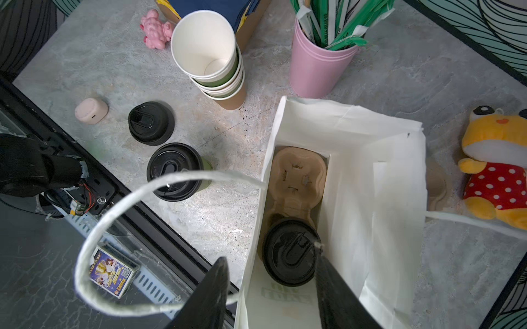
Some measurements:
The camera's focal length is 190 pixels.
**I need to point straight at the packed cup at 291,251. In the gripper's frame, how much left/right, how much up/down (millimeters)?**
30 millimetres to the right and 134 millimetres down.

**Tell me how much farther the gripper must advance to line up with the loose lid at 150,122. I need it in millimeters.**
324 millimetres.

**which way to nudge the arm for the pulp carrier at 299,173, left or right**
Right.

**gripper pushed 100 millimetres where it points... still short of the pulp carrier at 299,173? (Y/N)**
Y.

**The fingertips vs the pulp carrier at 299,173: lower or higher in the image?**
Lower.

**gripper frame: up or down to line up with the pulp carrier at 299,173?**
Down.

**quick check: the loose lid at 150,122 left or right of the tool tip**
Left.

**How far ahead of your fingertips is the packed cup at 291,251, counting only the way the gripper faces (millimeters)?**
116 millimetres.

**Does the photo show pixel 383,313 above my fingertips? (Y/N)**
N.

